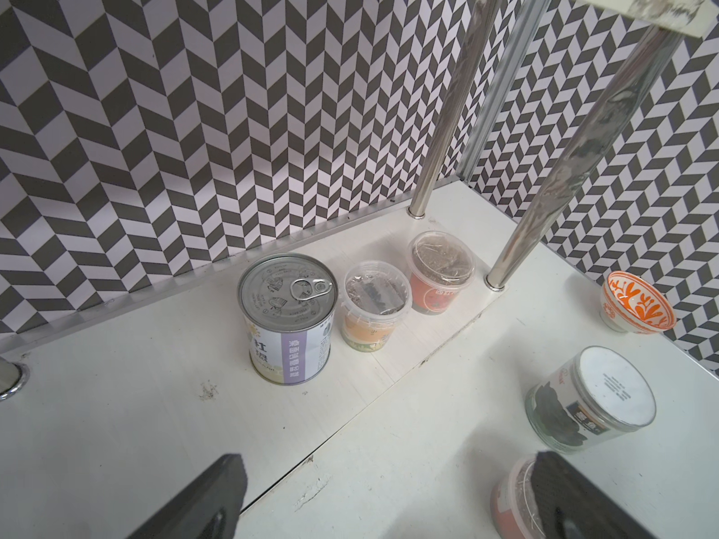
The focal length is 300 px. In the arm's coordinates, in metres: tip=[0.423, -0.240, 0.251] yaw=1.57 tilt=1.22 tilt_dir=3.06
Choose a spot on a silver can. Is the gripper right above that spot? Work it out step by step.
Silver can: at (287, 287)
Where the gripper would land: (329, 530)
Offset right in the image ≈ -0.052 m
Offset up in the image ≈ 0.133 m
Image right, in the arm's axes = (cos(yaw), sin(yaw)) = (cos(1.57), sin(1.57)) = (0.001, 1.000)
Image up, in the arm's axes = (-sin(yaw), cos(yaw)) = (-1.000, 0.001)
Move = offset right × image right + offset up × image up = -0.052 × (0.001, 1.000) + 0.133 × (-1.000, 0.001) = (-0.133, -0.052) m
Target = tip + move = (0.423, -0.240) + (-0.133, -0.052) = (0.290, -0.292) m
Distance to move = √((-0.133)² + (-0.052)²) = 0.143 m
Lined up (within 0.02 m)? 0.143 ≥ 0.02, so no
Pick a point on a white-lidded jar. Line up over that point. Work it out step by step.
White-lidded jar: at (592, 403)
Where the gripper would land: (329, 530)
Offset right in the image ≈ 0.252 m
Offset up in the image ≈ 0.098 m
Image right, in the arm's axes = (cos(yaw), sin(yaw)) = (cos(1.57), sin(1.57)) = (0.001, 1.000)
Image up, in the arm's axes = (-sin(yaw), cos(yaw)) = (-1.000, 0.001)
Move = offset right × image right + offset up × image up = 0.252 × (0.001, 1.000) + 0.098 × (-1.000, 0.001) = (-0.098, 0.252) m
Target = tip + move = (0.423, -0.240) + (-0.098, 0.252) = (0.325, 0.012) m
Distance to move = √((-0.098)² + 0.252²) = 0.270 m
Lined up already (within 0.02 m)? 0.270 ≥ 0.02, so no
